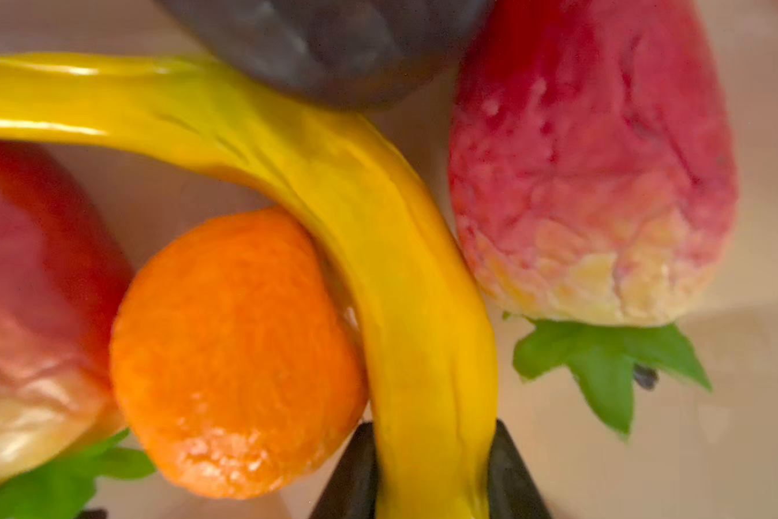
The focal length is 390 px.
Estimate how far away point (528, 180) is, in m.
0.063
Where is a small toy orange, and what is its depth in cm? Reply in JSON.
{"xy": [238, 363], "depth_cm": 6.7}
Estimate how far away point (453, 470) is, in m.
0.070
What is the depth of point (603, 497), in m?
0.105
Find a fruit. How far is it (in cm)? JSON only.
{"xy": [591, 171], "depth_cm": 5.9}
